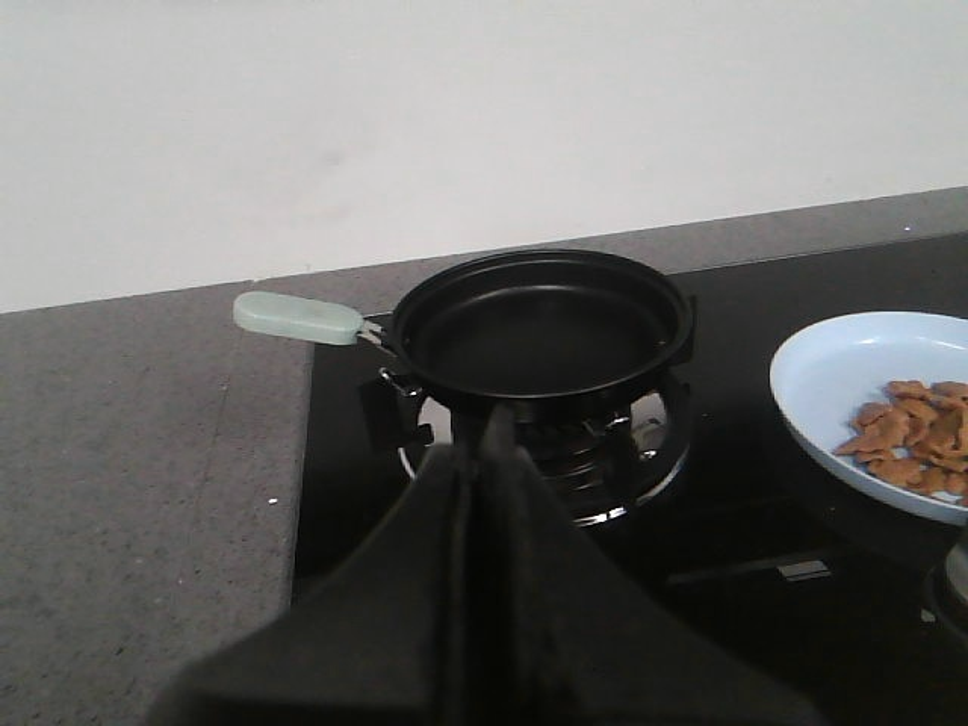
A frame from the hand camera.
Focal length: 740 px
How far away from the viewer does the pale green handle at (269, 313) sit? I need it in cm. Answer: It's 37.7 cm away.
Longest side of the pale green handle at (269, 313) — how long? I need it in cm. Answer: 6.4 cm end to end.
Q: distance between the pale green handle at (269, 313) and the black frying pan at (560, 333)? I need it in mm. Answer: I'd say 167 mm.
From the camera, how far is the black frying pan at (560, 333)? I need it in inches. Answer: The camera is 17.4 in from the black frying pan at (560, 333).
